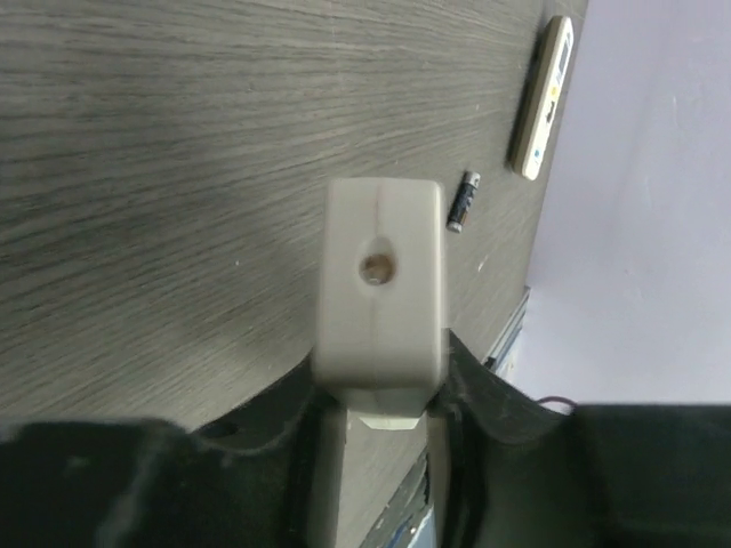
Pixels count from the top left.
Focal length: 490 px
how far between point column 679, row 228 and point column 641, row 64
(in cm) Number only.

22.2

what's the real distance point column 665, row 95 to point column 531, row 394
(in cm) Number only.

50.4

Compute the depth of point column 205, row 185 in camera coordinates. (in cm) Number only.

13.6

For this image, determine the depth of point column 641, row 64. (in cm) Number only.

59.4

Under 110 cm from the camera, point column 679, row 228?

Yes.

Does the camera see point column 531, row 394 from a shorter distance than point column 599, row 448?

No.

